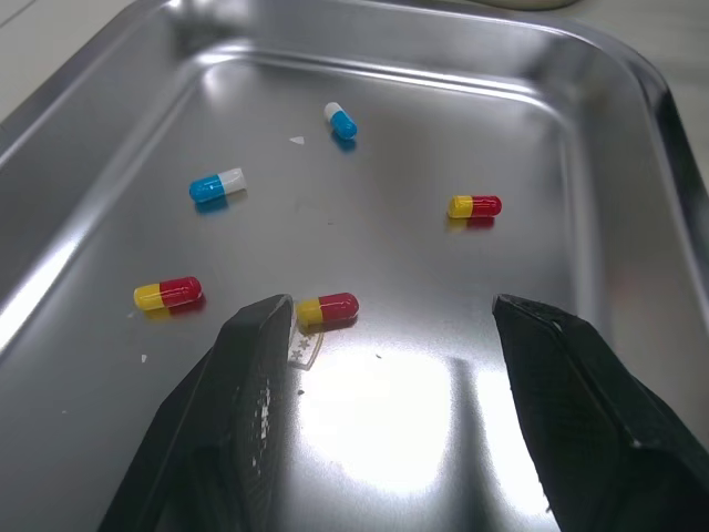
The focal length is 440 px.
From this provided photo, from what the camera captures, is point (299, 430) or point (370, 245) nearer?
point (299, 430)

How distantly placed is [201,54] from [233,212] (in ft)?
0.298

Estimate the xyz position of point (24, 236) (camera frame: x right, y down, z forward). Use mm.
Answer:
(-94, -8, 119)

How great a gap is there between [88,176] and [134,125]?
2.9 cm

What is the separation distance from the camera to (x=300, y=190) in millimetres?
151

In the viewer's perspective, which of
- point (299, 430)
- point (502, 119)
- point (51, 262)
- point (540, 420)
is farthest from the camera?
point (502, 119)

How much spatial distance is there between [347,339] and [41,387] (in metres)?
0.078

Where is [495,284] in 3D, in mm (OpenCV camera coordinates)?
(41, 6, 130)

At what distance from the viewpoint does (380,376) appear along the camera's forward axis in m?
0.113

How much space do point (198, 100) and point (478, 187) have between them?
0.117m

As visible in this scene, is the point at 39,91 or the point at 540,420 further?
the point at 39,91

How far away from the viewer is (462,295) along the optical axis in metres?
0.128

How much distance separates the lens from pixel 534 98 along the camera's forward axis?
7.17 inches

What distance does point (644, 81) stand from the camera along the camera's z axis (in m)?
0.156

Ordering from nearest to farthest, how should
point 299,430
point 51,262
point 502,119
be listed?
point 299,430 → point 51,262 → point 502,119

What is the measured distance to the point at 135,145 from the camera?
155 millimetres

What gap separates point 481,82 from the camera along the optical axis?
0.187 meters

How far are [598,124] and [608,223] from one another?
1.85 inches

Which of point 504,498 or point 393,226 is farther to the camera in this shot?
point 393,226

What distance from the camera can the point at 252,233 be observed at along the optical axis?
13.9 cm

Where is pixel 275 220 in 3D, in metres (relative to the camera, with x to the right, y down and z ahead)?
(-0.028, -0.015, 0.142)

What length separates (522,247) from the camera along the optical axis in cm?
13.9

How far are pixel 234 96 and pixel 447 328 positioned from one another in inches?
5.10
